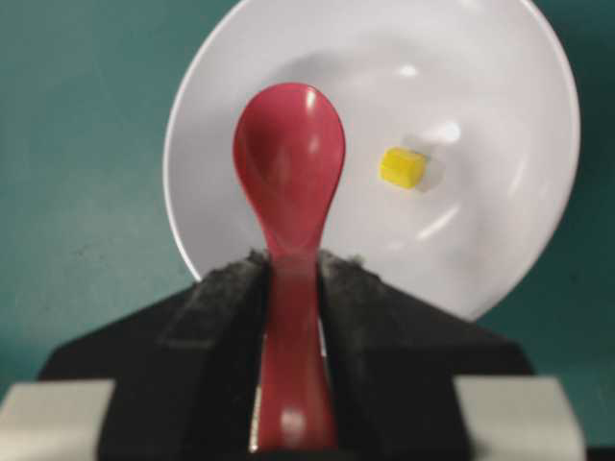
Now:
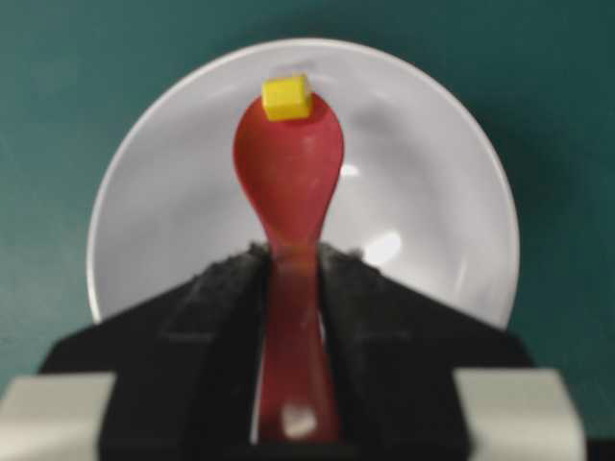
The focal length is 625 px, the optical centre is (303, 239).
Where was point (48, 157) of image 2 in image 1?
[124, 32]
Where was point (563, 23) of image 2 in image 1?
out of view
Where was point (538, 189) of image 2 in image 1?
out of view
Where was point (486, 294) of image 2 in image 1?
[550, 135]
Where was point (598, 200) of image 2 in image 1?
out of view
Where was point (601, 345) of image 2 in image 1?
out of view
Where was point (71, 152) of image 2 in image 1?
[144, 25]
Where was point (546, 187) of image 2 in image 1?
out of view
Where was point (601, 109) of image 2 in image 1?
out of view
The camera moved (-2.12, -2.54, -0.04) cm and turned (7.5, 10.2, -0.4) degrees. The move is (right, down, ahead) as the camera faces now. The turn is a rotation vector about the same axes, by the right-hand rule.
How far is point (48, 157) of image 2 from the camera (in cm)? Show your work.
Match in image 1: (124, 32)
Lens distortion: small
Without the rotation = (124, 32) rotated by (-7.5, -10.2, 0.4) degrees = (6, 107)
Parallax in y = 107 - 157 = -50 px
Pixels from centre = 107 - 239 = -132 px
Depth = (focal length * move down - pixels from centre * move ahead) / parallax = (625 * (-2.54) - (-132) * (-0.04)) / (-50) = (-1587.5 - 5.28) / (-50) = -1592.78 / (-50) = 31.9 cm
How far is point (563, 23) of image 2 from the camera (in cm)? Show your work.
Match in image 1: out of view, so can't triangulate
Depth by eye ~ 28.0 cm
